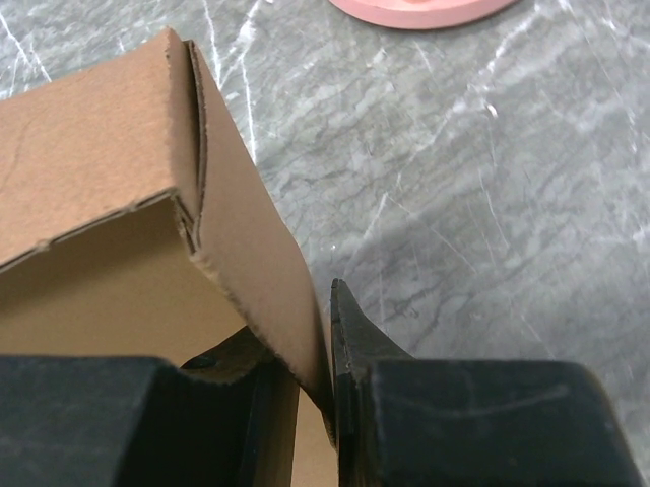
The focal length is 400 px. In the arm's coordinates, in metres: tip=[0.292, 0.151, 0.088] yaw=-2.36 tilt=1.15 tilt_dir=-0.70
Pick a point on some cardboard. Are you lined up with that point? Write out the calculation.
Cardboard: at (127, 144)
Where the gripper would land if lowered straight down: (318, 290)
Offset right in the image ≈ -0.010 m
Offset up in the image ≈ 0.011 m
Image right, in the arm's axes = (cos(yaw), sin(yaw)) = (cos(-2.36), sin(-2.36)) = (-0.710, -0.704)
Image up, in the arm's axes = (-sin(yaw), cos(yaw)) = (0.704, -0.710)
Move = offset right × image right + offset up × image up = -0.010 × (-0.710, -0.704) + 0.011 × (0.704, -0.710) = (0.015, -0.001) m
Goal = tip + move = (0.292, 0.151) + (0.015, -0.001) = (0.307, 0.150) m
Distance to move = √(0.015² + (-0.001)²) = 0.015 m
Lined up (within 0.02 m)? 0.015 < 0.02, so yes
